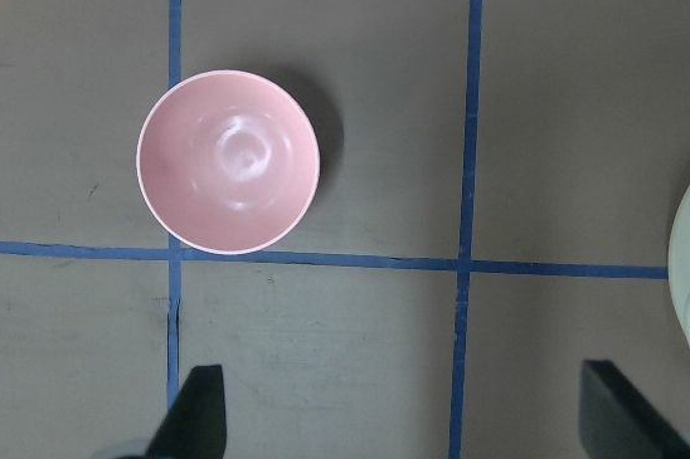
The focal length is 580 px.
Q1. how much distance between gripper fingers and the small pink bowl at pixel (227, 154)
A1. Around 0.337 metres

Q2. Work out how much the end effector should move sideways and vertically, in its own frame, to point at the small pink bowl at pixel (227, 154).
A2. Left by 0.116 metres; up by 0.033 metres

